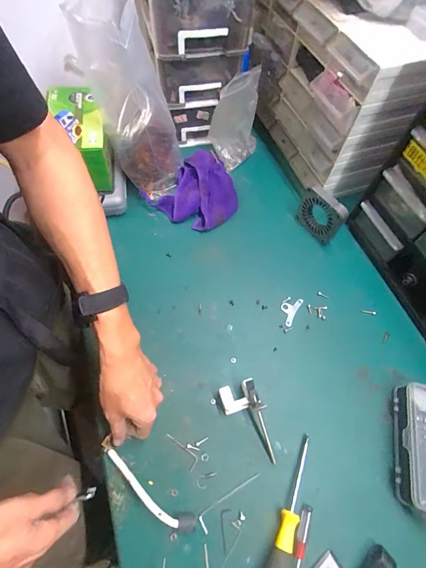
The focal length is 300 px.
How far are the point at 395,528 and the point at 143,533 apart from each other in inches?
13.03

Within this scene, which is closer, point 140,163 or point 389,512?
point 389,512

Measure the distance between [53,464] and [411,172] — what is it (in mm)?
722

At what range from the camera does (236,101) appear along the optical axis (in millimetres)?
653

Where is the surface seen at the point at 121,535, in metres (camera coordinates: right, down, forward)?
(-0.119, 0.326, 0.383)

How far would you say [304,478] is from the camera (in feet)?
1.367

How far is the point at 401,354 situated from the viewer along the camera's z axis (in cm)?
50.1

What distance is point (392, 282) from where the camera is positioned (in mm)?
563

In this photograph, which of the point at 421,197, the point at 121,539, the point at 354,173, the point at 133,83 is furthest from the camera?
the point at 354,173

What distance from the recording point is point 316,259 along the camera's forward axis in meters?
0.589

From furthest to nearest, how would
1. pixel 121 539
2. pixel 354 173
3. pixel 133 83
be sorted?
1. pixel 354 173
2. pixel 133 83
3. pixel 121 539

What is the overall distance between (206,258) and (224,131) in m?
0.337

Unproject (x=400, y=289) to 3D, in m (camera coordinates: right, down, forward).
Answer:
(0.354, 0.010, 0.557)

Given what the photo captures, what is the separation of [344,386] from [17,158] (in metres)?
0.525

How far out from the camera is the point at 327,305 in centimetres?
53.9

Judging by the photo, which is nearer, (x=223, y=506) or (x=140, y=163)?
(x=223, y=506)

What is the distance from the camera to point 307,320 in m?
0.528

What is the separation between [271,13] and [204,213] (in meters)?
0.477

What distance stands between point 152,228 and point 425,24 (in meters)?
0.556

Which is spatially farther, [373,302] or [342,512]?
[373,302]

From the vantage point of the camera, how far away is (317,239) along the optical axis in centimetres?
61.7

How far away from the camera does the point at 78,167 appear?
0.309 m

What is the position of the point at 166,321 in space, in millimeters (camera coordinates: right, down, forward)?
(-82, 66, 518)
